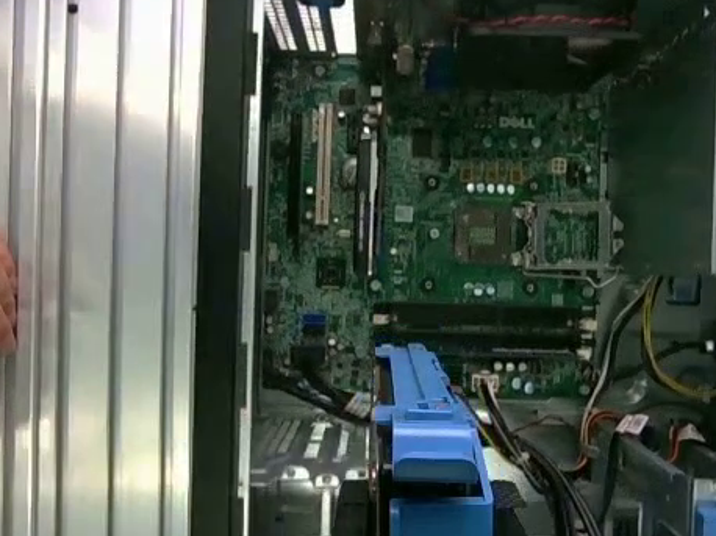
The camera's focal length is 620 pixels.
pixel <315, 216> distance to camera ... 44.6cm.
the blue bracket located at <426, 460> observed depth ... 12.7cm.
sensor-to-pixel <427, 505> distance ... 12.6cm.
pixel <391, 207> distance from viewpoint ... 45.5cm.
